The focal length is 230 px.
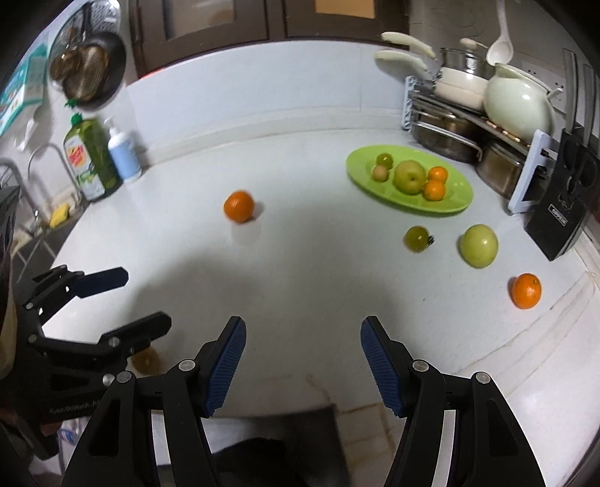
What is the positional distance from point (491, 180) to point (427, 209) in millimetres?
255

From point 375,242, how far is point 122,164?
58.6 cm

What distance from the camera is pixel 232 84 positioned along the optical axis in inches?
16.42

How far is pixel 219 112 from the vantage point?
1.521ft

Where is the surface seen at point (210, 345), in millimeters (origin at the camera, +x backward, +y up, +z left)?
(-88, -38, 39)

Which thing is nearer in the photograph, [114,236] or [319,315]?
[319,315]

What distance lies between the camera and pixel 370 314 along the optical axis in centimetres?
19.7

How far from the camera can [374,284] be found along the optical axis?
0.714 feet

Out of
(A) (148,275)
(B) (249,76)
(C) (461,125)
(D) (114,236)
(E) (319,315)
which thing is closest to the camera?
(E) (319,315)

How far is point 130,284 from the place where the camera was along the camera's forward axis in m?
0.233

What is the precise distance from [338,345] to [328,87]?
0.571m

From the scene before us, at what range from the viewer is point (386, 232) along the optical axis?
0.870 feet

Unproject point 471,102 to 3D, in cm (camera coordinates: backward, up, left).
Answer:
(-30.6, 32.8, -35.5)

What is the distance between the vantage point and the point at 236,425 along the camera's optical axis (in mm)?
138

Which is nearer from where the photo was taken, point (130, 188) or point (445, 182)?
point (445, 182)

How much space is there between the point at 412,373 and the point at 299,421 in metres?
0.116

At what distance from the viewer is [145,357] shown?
15.0 centimetres

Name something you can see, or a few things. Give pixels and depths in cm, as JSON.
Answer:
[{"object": "green plate", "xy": [389, 192], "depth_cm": 30.8}]
